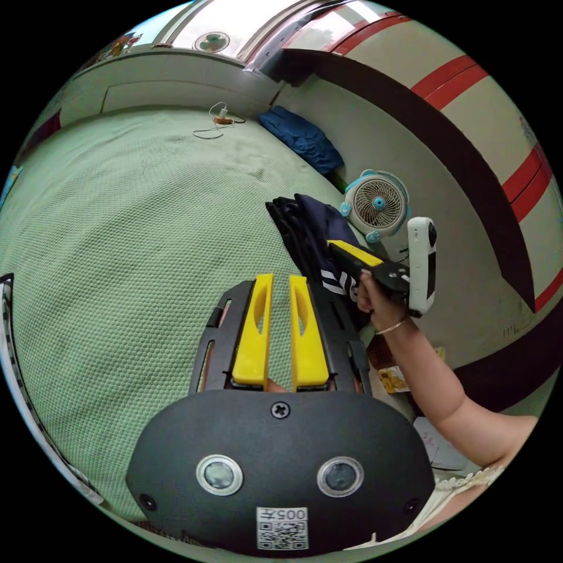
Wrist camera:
Q1. Estimate depth: the spot at pixel (196, 402). Reply in plain English.
A1. The camera is 46 mm from the spot at pixel (196, 402).

Q2. Between the spot at pixel (196, 402) and the spot at pixel (202, 320), what's the distance? Reply in plain English.
A2. My estimate is 205 mm.

Q3. Any idea how far the spot at pixel (270, 178) is from the spot at pixel (292, 244)? Reply in plain English.
A3. Around 325 mm.

Q4. Not the pixel distance, the real one: how far is the spot at pixel (163, 380) from the spot at pixel (294, 202)? Reply in plain English.
A4. About 458 mm.

Q5. Estimate the distance between the camera and the spot at pixel (270, 178). Reply in plain English.
A5. It's about 511 mm away.

Q6. In this picture, how far from the camera is the spot at pixel (163, 380)? Reply in plain English.
A6. Around 165 mm.

